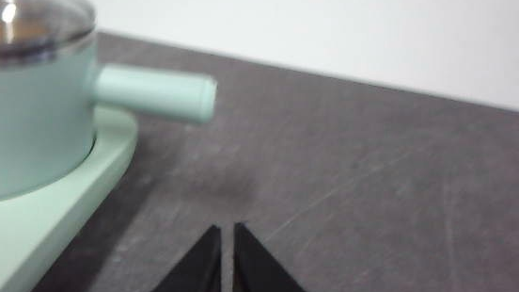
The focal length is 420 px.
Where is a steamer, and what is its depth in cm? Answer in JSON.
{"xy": [3, 121], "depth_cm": 23.0}
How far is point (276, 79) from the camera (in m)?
0.661
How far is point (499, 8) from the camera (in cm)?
61.2
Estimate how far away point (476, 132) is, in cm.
57.8
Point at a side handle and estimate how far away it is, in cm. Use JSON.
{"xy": [157, 94], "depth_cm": 27.3}
